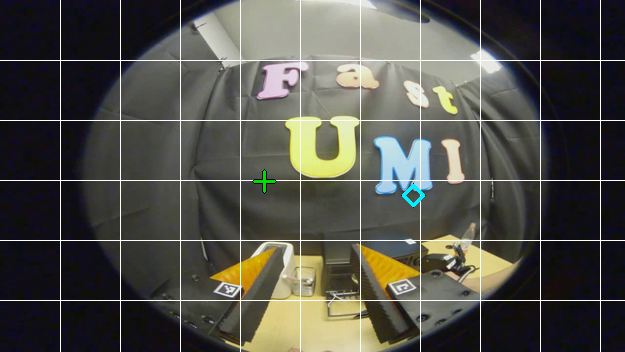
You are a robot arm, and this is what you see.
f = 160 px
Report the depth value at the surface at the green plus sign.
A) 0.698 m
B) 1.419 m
A
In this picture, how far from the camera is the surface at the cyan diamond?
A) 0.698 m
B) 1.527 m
A
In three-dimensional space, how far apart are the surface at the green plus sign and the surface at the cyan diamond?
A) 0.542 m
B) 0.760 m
B
